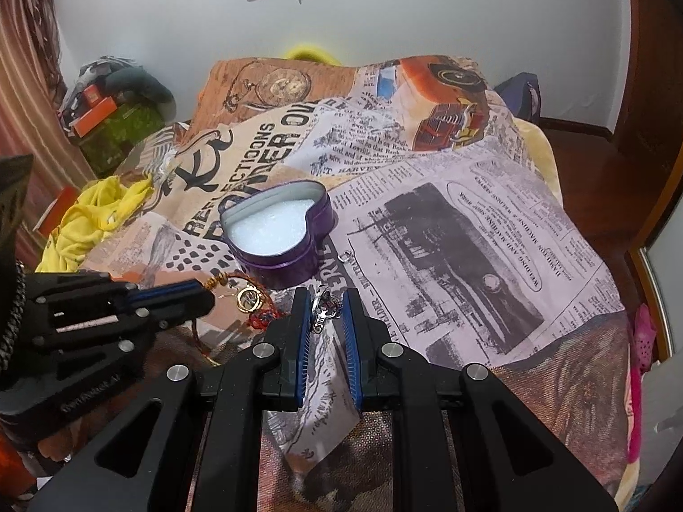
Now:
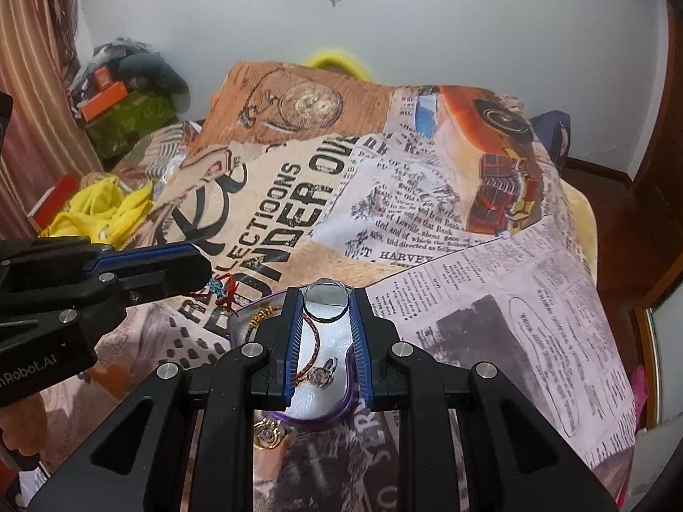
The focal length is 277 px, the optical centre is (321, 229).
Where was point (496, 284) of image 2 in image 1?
[435, 176]
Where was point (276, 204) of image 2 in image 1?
[256, 152]
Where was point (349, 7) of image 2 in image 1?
[313, 2]
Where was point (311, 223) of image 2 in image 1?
[283, 157]
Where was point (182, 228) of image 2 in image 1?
[184, 177]
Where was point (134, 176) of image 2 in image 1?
[132, 179]
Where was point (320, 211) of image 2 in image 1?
[290, 149]
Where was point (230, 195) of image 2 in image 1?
[220, 152]
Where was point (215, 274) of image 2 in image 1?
[211, 203]
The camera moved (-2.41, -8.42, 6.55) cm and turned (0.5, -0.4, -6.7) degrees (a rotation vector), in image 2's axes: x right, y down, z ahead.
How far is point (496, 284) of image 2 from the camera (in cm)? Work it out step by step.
Match in image 1: (435, 176)
Lens distortion: too large to triangulate
Depth ~ 19.5 cm
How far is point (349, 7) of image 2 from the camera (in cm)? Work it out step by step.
Match in image 1: (313, 2)
Lens distortion: too large to triangulate
Depth ~ 94.0 cm
